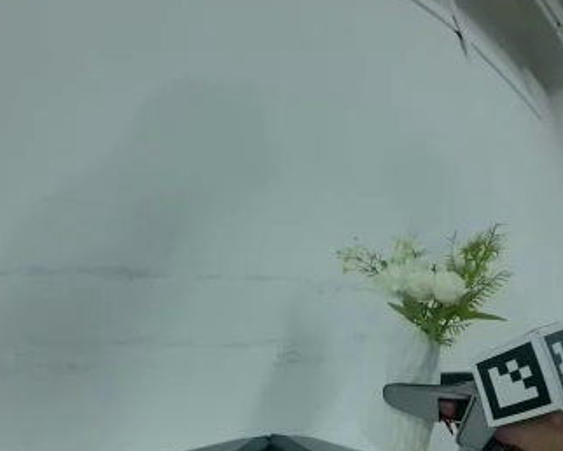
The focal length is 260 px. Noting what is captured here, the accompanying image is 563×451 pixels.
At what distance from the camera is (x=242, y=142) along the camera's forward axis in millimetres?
471

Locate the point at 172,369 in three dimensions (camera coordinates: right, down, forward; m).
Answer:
(-0.164, 0.206, 0.330)

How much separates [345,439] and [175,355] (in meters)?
0.37

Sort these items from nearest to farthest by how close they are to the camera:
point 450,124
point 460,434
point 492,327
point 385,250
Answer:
point 460,434 < point 385,250 < point 492,327 < point 450,124

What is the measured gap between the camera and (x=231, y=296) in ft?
1.29

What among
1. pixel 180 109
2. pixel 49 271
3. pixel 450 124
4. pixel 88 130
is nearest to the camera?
pixel 49 271

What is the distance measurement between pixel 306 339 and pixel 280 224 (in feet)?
0.67

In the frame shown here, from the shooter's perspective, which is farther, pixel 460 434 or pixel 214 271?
pixel 214 271

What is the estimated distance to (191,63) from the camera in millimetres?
481

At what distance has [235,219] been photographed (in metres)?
0.43

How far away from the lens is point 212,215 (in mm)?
417

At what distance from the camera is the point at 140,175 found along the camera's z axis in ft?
1.29

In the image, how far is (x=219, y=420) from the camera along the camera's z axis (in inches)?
12.95

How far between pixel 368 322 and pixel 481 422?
0.33 m

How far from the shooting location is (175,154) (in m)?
0.42

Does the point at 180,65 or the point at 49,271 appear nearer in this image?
the point at 49,271

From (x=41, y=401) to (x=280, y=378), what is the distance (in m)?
0.39

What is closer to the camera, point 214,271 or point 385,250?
point 214,271

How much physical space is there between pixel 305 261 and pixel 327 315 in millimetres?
105

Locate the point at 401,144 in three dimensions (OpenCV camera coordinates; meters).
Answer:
(0.285, -0.206, 0.628)

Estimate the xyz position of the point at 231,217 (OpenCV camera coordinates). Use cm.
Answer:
(-7.9, -1.4, 42.7)

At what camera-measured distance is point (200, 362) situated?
347 millimetres

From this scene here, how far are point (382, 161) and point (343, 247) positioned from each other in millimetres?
233
